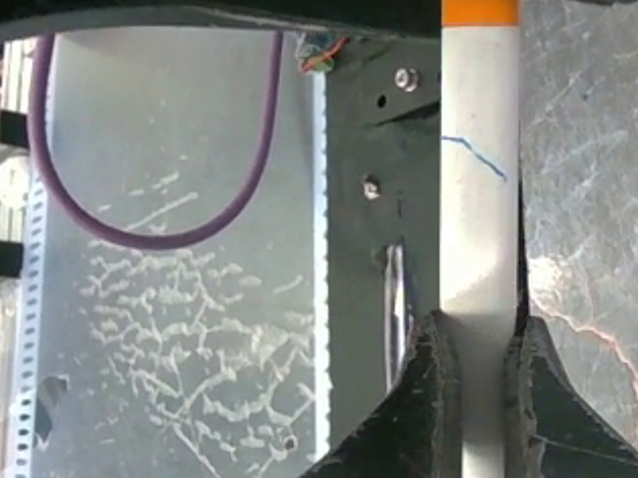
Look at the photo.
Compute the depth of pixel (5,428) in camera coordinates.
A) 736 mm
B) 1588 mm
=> A
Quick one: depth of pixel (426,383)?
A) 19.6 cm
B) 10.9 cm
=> B
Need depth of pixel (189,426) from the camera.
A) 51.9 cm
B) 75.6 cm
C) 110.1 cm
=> A
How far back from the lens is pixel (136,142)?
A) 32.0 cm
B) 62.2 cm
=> B
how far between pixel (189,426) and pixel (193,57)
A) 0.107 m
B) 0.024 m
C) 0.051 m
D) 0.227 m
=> D
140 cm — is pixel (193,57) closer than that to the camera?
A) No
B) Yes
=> B
